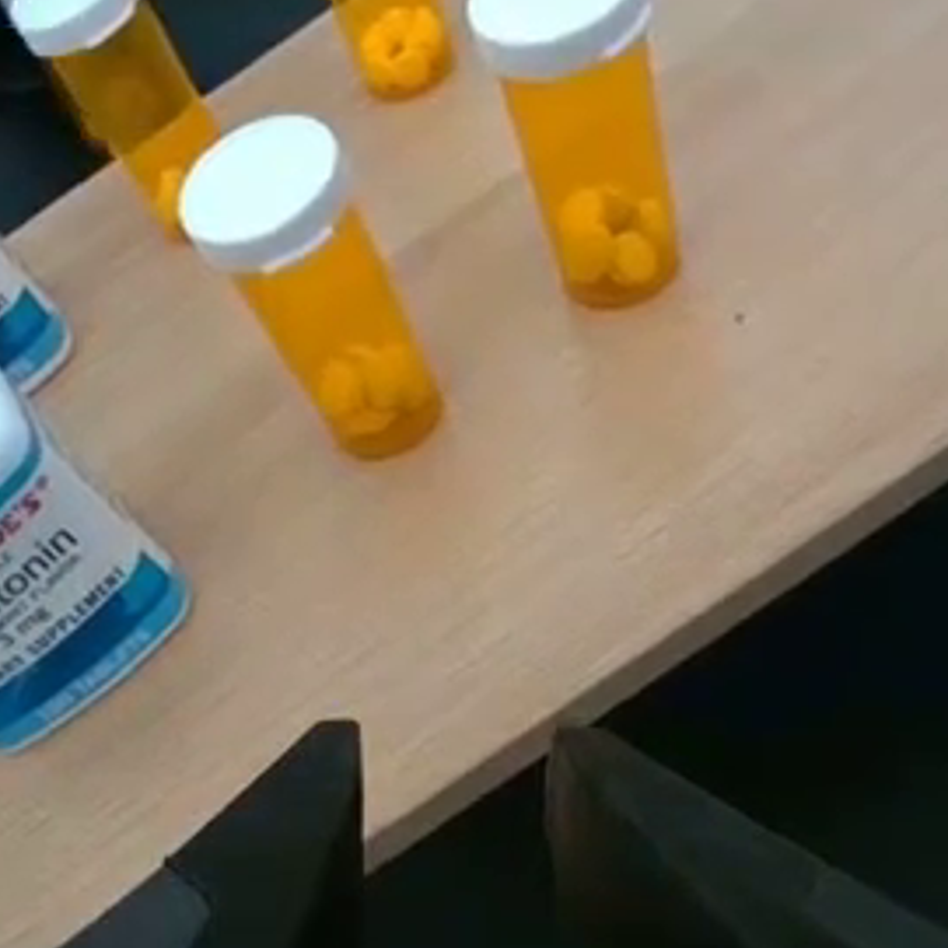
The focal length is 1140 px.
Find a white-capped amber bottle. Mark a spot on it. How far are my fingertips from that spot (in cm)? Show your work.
Where the fingertips would meet: pixel (446, 782), depth ≈ 11.0 cm
White-capped amber bottle: pixel (274, 225), depth ≈ 16.5 cm
Forward = object depth − fingertip depth = 16.5 − 11.0 = 5.5 cm
Right of the fingertips ≈ -2.0 cm
Down from the fingertips ≈ -7.1 cm
Distance = √(forward² + right² + down²) = √(5.5² + (-2.0)² + (-7.1)²) = 9.2 cm
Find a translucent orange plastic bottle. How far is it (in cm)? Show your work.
Pixel: (117, 61)
Edges: (76, 110), (169, 48)
Apparent span = √((169 − 76)² + (110 − 48)²) = 112 px
True span ≈ 2.3 cm
Distance from the camera = focal length × true span / apparent span = 1140 × 2.3 / 112 = 23.4 cm
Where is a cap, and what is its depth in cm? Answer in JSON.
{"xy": [57, 15], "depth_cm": 21.7}
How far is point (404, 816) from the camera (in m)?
0.182
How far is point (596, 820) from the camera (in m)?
0.088
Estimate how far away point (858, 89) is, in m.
0.217
